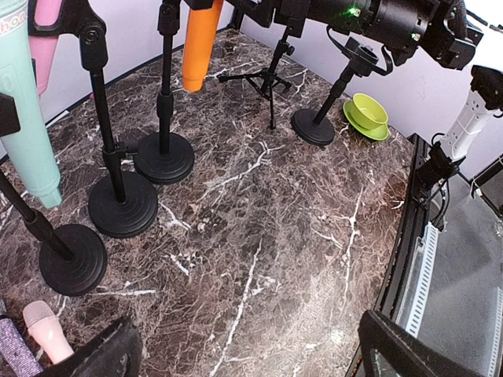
> Judged from the camera's view, is the sentence 'the orange microphone near x=203, y=21 is not on the gripper's left' false or true?
[A] false
[B] true
[A] false
> Suppose the orange microphone near x=203, y=21 slid a tiny bit left within the picture. Would its on-screen distance from the pale microphone near x=42, y=323 grow?
[A] no
[B] yes
[A] no
